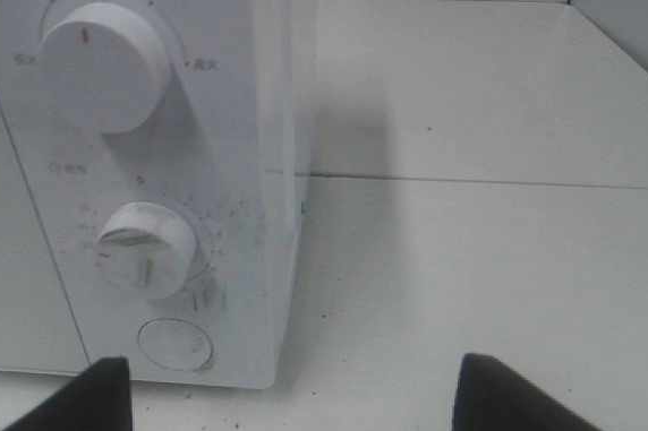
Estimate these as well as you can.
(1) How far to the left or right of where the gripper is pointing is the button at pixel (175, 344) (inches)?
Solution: 2.1 left
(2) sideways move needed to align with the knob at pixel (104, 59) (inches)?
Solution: 2.2 left
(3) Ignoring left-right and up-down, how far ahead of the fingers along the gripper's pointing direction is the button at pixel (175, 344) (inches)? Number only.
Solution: 5.3
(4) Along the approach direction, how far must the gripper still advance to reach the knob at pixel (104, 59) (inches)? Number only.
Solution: 3.2
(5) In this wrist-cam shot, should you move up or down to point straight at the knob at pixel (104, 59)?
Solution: up
